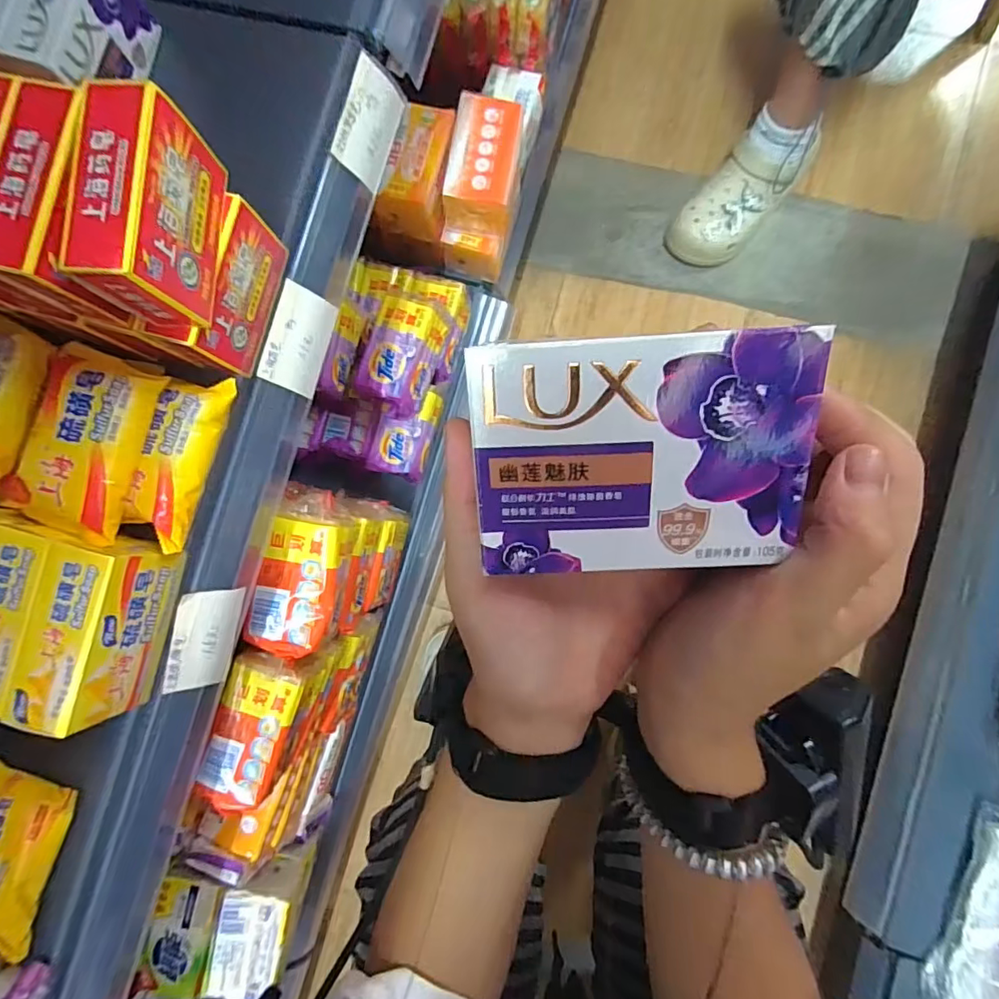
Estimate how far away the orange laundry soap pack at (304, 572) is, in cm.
43.8
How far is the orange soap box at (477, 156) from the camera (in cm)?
57.9
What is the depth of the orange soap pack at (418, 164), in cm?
58.0
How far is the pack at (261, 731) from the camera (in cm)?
44.0
